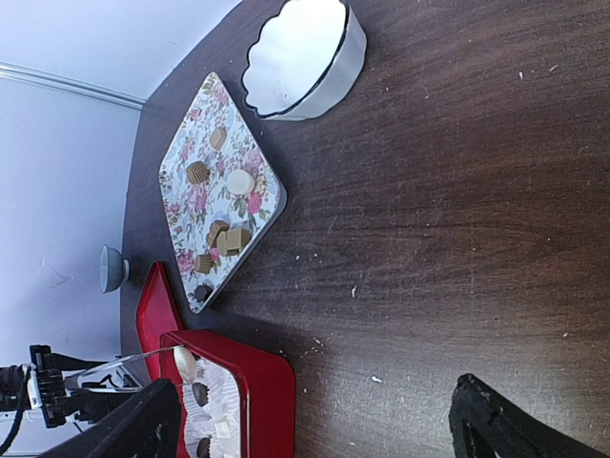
Sweeping your eyes across from the left edge, would the flowered tray at 193,205 be seen before or after the midpoint?
before
Moving the flowered tray at 193,205 away from the photo's centre by pushing: which side is the pusher on, right or left?
right
